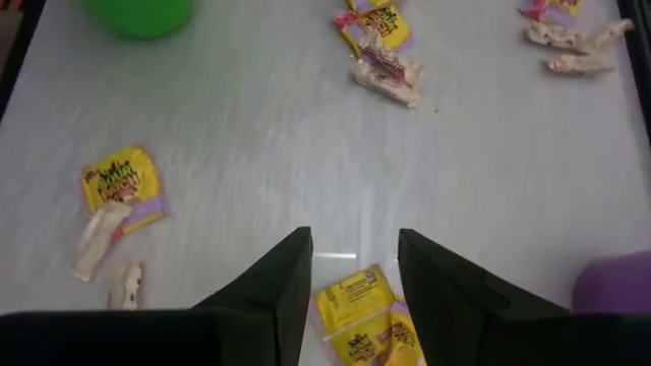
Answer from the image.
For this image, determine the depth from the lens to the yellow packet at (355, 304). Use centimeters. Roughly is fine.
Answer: 31 centimeters.
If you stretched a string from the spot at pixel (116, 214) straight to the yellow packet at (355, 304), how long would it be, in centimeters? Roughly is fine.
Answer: 23 centimeters.
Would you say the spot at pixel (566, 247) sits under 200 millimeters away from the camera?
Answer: No.
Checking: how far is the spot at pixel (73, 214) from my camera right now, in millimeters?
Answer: 313 millimeters.
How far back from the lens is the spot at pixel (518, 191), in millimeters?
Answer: 361 millimeters.
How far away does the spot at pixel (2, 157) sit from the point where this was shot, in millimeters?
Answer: 321 millimeters.
